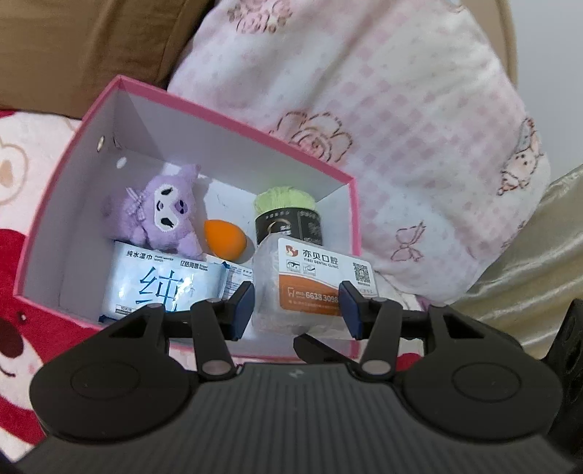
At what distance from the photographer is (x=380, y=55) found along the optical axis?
0.24 m

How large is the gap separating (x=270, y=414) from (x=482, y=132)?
0.38 m

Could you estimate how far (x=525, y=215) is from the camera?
0.36 m

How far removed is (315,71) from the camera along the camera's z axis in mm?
251

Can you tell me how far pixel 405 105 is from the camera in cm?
27.4

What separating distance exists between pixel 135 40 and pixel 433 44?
1.045 ft

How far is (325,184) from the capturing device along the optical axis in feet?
1.06

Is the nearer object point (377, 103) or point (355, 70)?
point (355, 70)

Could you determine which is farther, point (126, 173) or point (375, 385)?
point (126, 173)

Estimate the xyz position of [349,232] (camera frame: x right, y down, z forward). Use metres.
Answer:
(0.060, 0.007, 0.294)

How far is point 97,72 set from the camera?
0.20 m

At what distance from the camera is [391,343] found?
69 mm

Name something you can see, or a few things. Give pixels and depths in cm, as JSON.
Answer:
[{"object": "pink cardboard box", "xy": [231, 124], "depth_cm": 24.3}, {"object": "orange label", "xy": [313, 288], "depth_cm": 15.2}]

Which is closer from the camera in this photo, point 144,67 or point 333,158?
point 144,67

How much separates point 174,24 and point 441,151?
352mm

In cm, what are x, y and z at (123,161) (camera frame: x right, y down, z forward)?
(-19.7, -7.4, 26.4)

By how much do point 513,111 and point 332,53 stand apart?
0.884 feet

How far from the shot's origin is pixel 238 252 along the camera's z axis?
11.23 inches
